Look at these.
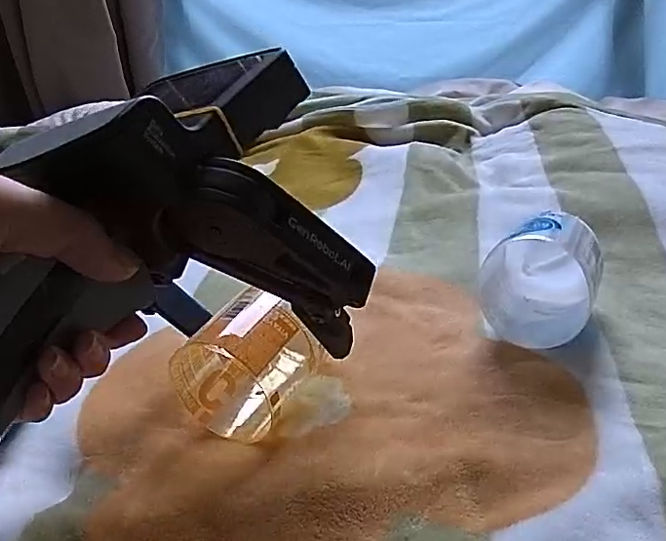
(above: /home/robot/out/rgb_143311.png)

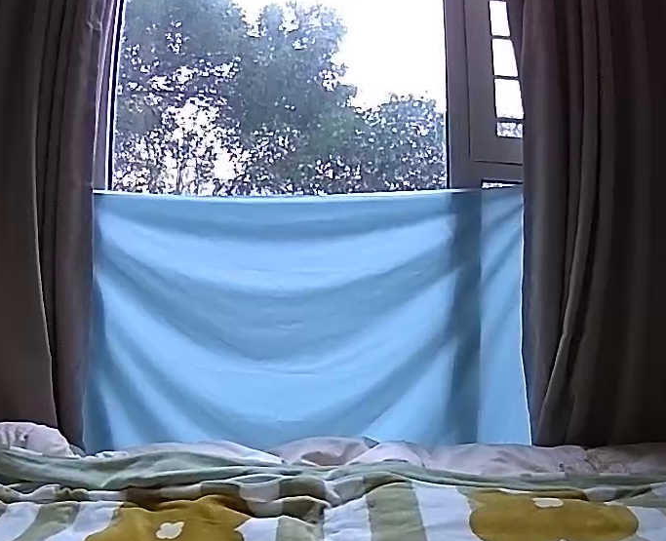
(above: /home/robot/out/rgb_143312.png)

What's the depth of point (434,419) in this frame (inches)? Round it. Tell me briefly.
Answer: 55 in or so.
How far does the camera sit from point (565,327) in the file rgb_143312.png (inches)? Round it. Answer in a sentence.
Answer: That's 47 in.
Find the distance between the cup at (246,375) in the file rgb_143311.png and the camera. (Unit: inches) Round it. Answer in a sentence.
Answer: It's roughly 11 in from the lens.
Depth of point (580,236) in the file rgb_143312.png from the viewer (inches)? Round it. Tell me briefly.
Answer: Roughly 47 in from the viewpoint.
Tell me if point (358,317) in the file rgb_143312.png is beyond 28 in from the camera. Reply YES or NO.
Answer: YES.
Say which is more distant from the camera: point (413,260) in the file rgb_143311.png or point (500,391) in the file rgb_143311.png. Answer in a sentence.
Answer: The more distant is point (413,260) in the file rgb_143311.png.
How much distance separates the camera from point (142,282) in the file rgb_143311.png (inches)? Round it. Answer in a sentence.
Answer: Its depth is about 8 in.
